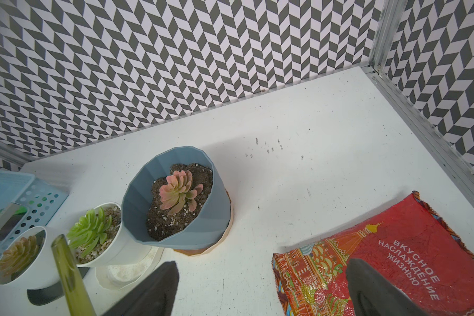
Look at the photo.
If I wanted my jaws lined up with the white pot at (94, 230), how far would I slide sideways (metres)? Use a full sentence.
The TCP must translate sideways to align with the white pot at (94, 230), by 0.228 metres left.
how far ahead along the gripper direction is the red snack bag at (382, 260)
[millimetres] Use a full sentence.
The remaining forward travel before the fingers are even with the red snack bag at (382, 260) is 81 millimetres.
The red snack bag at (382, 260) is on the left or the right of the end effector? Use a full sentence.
The side of the gripper that the red snack bag at (382, 260) is on is the right.
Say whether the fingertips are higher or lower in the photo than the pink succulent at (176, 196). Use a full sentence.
In the photo, the fingertips appear lower than the pink succulent at (176, 196).
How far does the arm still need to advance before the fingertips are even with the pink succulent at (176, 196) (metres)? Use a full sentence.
Along the gripper's pointing direction, the pink succulent at (176, 196) lies ahead of the fingertips by 0.135 metres.
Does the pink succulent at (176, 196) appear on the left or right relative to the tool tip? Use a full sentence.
To center on the pink succulent at (176, 196), the arm must translate left.
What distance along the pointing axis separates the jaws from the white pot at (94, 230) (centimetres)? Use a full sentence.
Along the gripper's pointing direction, the white pot at (94, 230) lies ahead of the fingertips by 12.5 centimetres.
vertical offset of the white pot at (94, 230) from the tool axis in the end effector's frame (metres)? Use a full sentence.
The up/down offset of the white pot at (94, 230) from the tool axis, in the end effector's frame, is 0.108 metres down.
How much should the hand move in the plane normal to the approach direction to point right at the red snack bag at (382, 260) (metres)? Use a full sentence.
In the gripper's own frame, pointing the fingers straight at the red snack bag at (382, 260) calls for a shift of 0.159 metres right and 0.103 metres down.
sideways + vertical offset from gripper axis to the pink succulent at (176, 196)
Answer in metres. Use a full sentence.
To center the pink succulent at (176, 196) on the tool axis, the gripper moves 0.101 metres left and 0.057 metres down.
